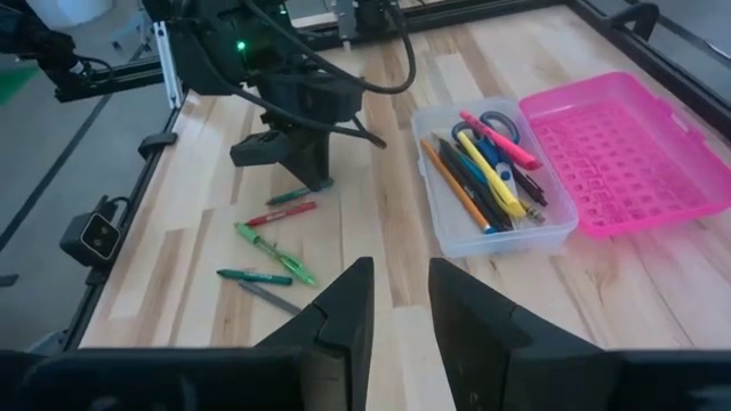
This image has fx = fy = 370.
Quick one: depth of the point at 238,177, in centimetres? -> Looks like 50.4 centimetres.
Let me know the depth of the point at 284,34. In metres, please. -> Estimated at 0.346 metres.
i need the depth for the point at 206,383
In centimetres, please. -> I'd estimate 3.6 centimetres.
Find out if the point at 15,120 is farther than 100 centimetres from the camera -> yes
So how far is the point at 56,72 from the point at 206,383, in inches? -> approx 36.6 inches
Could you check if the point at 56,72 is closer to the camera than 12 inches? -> no
